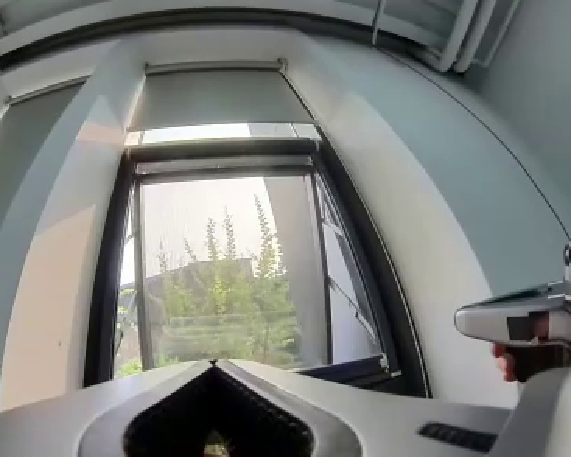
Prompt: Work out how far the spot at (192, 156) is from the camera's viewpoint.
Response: approximately 0.761 metres

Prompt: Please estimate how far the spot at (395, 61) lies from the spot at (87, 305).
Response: approximately 1.747 metres

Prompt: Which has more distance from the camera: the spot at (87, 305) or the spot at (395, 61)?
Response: the spot at (395, 61)

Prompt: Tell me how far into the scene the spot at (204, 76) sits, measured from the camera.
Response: approximately 1.029 metres

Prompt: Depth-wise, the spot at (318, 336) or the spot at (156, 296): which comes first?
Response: the spot at (156, 296)

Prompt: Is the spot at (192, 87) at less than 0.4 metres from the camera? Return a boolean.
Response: false

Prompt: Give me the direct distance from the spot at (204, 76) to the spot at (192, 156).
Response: approximately 0.583 metres

